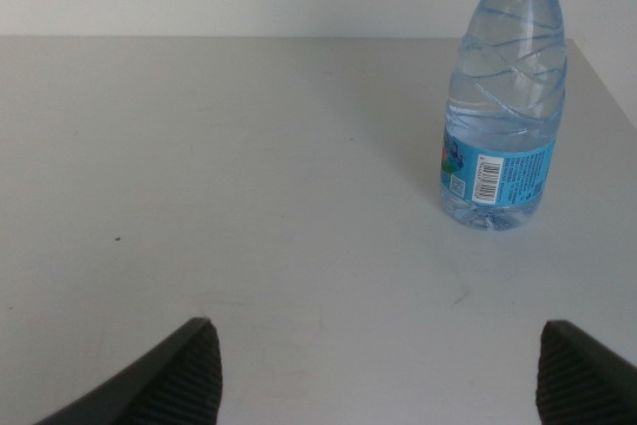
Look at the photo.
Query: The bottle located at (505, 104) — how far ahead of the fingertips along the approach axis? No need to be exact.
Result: 19 centimetres.
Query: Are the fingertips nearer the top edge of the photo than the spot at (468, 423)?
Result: Yes.
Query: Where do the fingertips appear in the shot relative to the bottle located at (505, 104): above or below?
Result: Below.
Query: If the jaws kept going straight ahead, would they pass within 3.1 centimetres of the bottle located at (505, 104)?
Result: No.
